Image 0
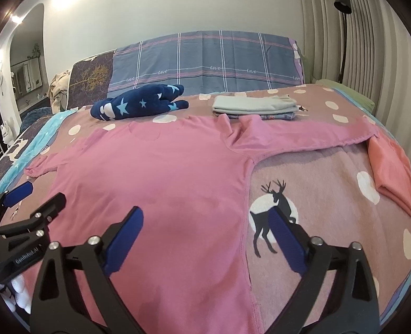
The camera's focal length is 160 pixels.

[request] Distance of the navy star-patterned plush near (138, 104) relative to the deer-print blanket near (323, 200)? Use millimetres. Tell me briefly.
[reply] It's about 499 millimeters.
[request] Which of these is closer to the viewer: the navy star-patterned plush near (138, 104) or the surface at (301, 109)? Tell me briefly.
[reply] It's the navy star-patterned plush near (138, 104).
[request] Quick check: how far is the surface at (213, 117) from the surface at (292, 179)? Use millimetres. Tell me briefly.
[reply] Roughly 259 millimeters.
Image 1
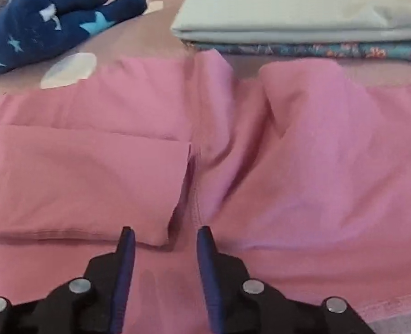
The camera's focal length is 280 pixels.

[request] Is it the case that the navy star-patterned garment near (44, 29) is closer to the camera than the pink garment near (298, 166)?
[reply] No.
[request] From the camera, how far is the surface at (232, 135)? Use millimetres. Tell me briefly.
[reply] I'd say 156 millimeters.
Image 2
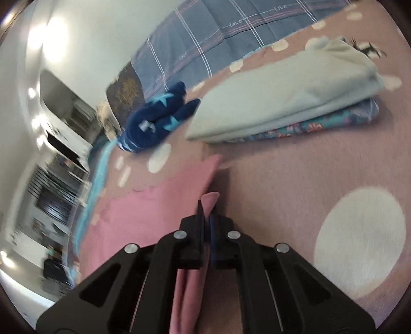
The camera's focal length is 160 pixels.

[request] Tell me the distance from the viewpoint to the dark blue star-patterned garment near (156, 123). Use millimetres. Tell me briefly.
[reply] The dark blue star-patterned garment near (156, 123) sits about 346 millimeters away.
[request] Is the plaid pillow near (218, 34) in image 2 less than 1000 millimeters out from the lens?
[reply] Yes.
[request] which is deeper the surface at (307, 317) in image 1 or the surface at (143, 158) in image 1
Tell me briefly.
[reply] I think the surface at (143, 158) in image 1.
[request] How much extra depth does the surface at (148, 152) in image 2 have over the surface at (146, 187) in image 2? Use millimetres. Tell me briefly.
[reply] Just about 106 millimeters.
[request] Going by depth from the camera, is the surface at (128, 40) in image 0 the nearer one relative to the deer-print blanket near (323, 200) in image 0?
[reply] No.
